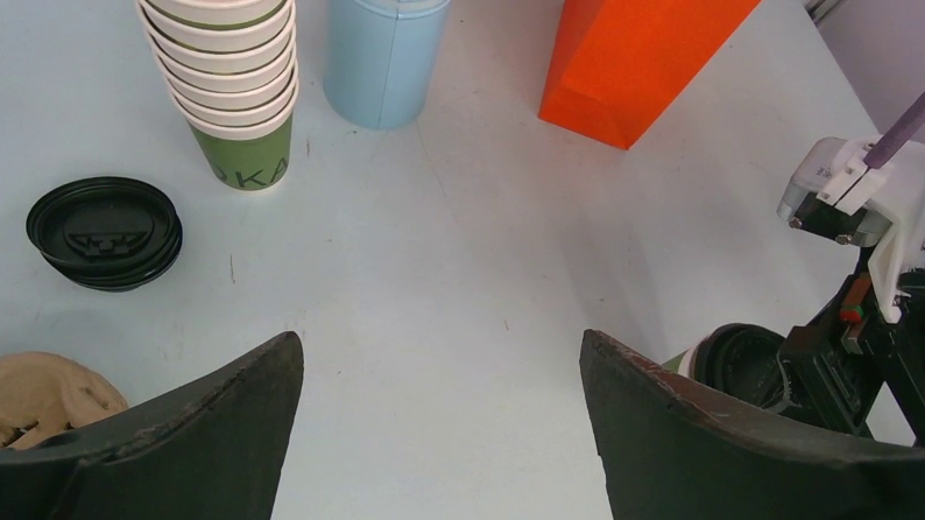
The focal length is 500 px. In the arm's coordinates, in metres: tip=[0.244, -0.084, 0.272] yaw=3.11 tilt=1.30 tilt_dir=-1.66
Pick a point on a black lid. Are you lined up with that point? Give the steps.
Black lid: at (103, 226)
Going straight down, the gripper lands at: (368, 438)
Error right in the image ≈ -0.211 m
Error up in the image ≈ 0.143 m
Image right, in the arm's axes = (cos(yaw), sin(yaw)) = (cos(3.11), sin(3.11)) = (-1.000, 0.032)
Image up, in the arm's axes = (-sin(yaw), cos(yaw)) = (-0.032, -1.000)
Move = error right * image right + error up * image up = -0.211 * (-1.000, 0.032) + 0.143 * (-0.032, -1.000) = (0.206, -0.150) m
Goal = tip + move = (0.244, -0.084) + (0.206, -0.150) = (0.450, -0.234) m
Length of the move = sqrt(0.206^2 + (-0.150)^2) = 0.255 m
Lined up (within 0.02 m)? 0.255 >= 0.02, so no
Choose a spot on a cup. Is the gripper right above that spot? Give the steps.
Cup: at (246, 150)
Going straight down, the gripper lands at: (368, 438)
Error right in the image ≈ -0.109 m
Error up in the image ≈ 0.195 m
Image right, in the arm's axes = (cos(yaw), sin(yaw)) = (cos(3.11), sin(3.11)) = (-1.000, 0.032)
Image up, in the arm's axes = (-sin(yaw), cos(yaw)) = (-0.032, -1.000)
Move = error right * image right + error up * image up = -0.109 * (-1.000, 0.032) + 0.195 * (-0.032, -1.000) = (0.103, -0.198) m
Goal = tip + move = (0.244, -0.084) + (0.103, -0.198) = (0.347, -0.282) m
Length of the move = sqrt(0.103^2 + (-0.198)^2) = 0.223 m
Lined up (within 0.02 m)? 0.223 >= 0.02, so no
